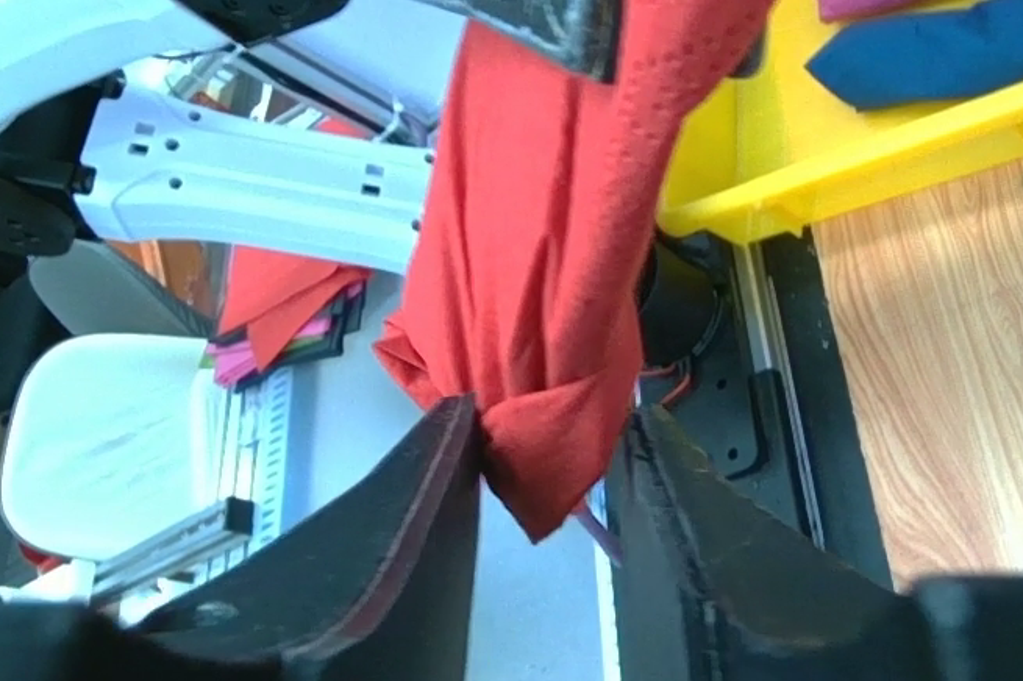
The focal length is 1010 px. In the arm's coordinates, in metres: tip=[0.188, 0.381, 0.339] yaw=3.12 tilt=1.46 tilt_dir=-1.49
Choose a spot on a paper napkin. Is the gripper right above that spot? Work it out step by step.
Paper napkin: at (561, 403)
Where the gripper would land: (545, 421)
Gap right in the picture: about 0.017 m
Gap up in the picture: about -0.008 m
Picture right, in the arm's axes = (cos(yaw), sin(yaw)) = (cos(3.12), sin(3.12)) = (-1.000, 0.022)
Picture up, in the arm's axes = (-sin(yaw), cos(yaw)) = (-0.022, -1.000)
Move = gap right * picture right + gap up * picture up = 0.017 * (-1.000, 0.022) + (-0.008) * (-0.022, -1.000) = (-0.017, 0.008) m
New position = tip + move = (0.188, 0.381) + (-0.017, 0.008) = (0.171, 0.389) m
Length of the move = sqrt((-0.017)^2 + 0.008^2) = 0.019 m
Lined up (within 0.02 m)? 0.019 < 0.02, so yes
